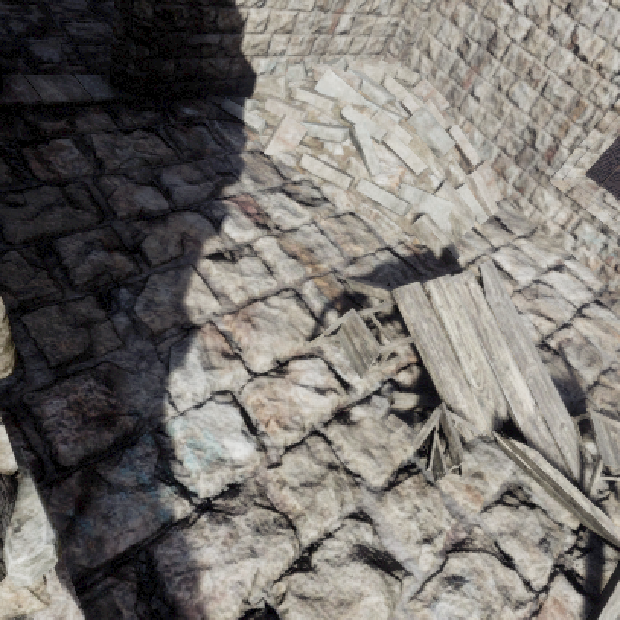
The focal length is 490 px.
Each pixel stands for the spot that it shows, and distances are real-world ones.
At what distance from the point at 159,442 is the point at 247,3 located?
651 centimetres

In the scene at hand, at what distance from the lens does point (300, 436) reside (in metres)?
5.15

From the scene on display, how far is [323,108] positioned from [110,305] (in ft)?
16.6

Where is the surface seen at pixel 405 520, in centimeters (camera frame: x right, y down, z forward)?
(95, 200, 494)

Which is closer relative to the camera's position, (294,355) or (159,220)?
(294,355)

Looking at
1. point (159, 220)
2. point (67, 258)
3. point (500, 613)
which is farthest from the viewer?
point (159, 220)

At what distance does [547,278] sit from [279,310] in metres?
5.01

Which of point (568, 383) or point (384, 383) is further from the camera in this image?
point (568, 383)

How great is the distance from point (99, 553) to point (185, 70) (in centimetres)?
667

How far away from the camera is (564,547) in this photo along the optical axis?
5246 mm

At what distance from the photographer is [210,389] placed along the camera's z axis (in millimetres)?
5170

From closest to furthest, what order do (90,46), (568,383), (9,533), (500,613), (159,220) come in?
1. (9,533)
2. (500,613)
3. (159,220)
4. (568,383)
5. (90,46)

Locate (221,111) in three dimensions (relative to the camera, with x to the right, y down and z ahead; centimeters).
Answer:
(-148, -339, 804)

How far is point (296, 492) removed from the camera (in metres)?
4.80

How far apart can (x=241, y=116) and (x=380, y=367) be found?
190 inches

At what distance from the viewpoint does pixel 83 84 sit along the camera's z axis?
7129 millimetres

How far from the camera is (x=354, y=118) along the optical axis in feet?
26.0

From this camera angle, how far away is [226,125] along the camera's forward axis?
25.8 feet

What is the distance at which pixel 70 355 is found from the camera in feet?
16.1

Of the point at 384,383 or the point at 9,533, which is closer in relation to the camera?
the point at 9,533

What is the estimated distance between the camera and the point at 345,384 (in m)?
5.67

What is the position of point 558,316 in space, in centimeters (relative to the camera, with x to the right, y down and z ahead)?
(399, 7, 762)

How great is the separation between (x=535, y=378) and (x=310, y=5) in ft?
22.8
